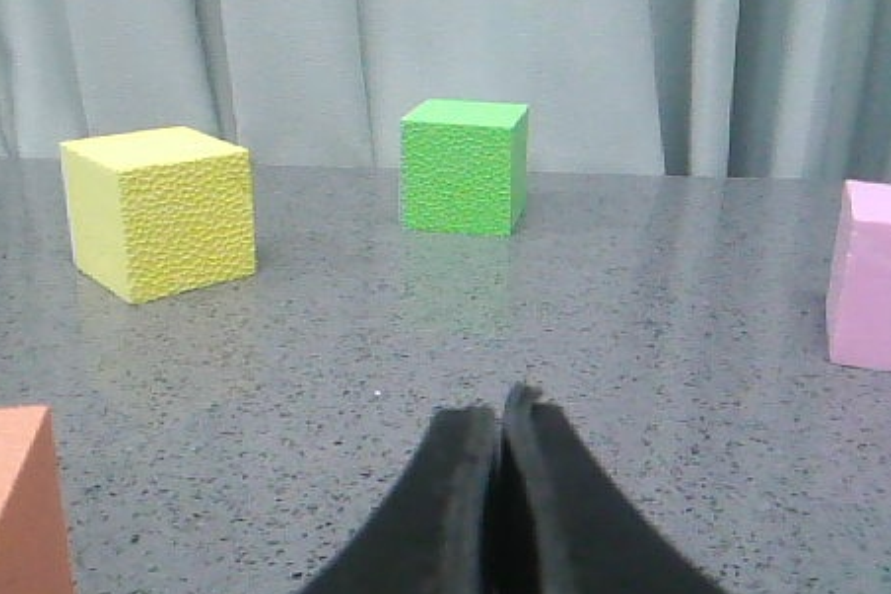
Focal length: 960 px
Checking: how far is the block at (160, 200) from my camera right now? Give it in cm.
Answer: 41.1 cm
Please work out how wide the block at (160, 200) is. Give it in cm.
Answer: 8.2 cm
